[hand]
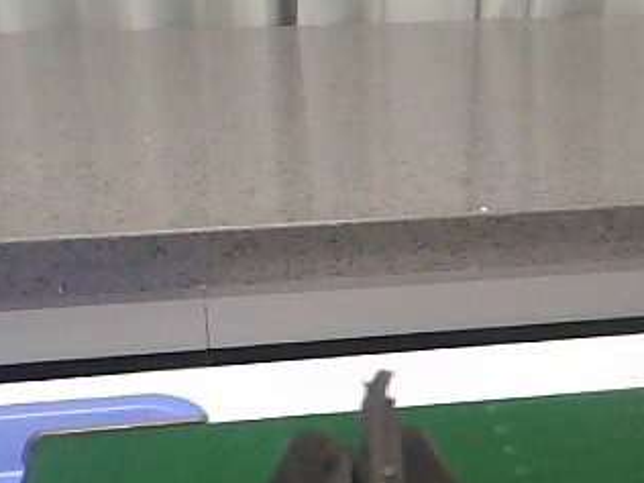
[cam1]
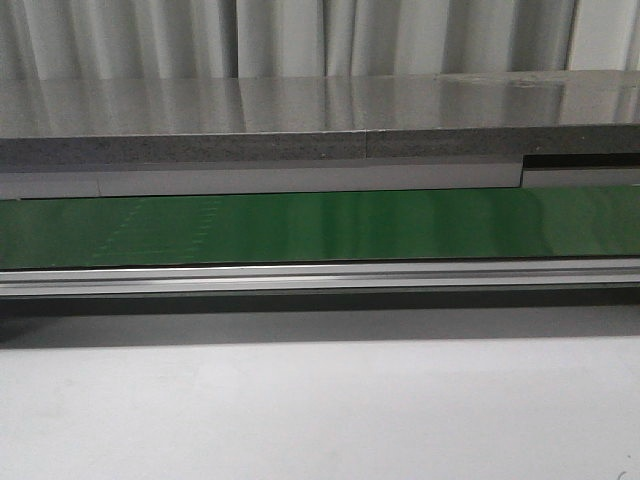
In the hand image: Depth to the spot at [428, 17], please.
41.3 inches.
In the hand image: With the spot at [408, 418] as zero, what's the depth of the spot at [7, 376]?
6.2 inches.
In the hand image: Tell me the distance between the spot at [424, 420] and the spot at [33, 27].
28.7 inches.
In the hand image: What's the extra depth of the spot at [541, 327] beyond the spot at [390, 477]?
21.1 inches.
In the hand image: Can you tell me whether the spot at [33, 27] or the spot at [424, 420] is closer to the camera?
The spot at [424, 420].
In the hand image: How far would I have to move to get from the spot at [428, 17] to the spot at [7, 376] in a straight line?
24.5 inches.
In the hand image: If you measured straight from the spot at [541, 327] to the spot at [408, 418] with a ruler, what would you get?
8.6 inches.
